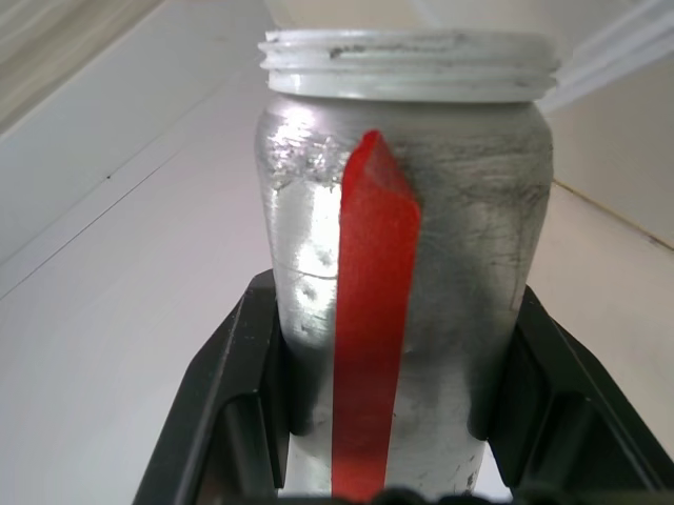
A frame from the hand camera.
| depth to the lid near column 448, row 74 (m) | 0.053 |
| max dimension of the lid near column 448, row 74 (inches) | 1.6 |
